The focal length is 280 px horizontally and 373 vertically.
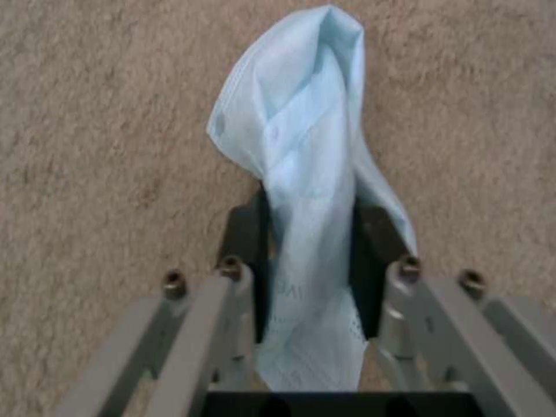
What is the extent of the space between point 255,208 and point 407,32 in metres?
0.109

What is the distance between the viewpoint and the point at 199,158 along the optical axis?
132 millimetres

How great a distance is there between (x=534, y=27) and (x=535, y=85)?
0.025 metres

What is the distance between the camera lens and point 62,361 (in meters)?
0.117

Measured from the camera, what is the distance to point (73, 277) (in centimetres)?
12.2

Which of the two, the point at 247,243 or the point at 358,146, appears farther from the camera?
the point at 358,146

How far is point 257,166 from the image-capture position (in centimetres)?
11.8

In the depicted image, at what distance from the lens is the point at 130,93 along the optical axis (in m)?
0.135

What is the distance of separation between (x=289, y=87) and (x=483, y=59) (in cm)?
10.8

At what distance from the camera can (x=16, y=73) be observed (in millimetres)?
135

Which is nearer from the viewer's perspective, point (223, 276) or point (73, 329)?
point (223, 276)

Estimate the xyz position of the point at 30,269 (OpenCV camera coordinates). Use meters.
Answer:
(-0.110, 0.020, 0.122)

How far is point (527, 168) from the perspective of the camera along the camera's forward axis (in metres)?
0.135

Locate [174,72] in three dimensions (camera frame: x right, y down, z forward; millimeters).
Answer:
(-52, -50, 138)

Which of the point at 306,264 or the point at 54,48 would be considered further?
the point at 54,48

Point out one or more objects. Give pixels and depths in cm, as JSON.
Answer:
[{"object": "light blue mask", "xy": [301, 145], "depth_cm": 10.7}]

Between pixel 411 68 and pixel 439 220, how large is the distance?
0.193 ft

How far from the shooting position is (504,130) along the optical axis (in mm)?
138
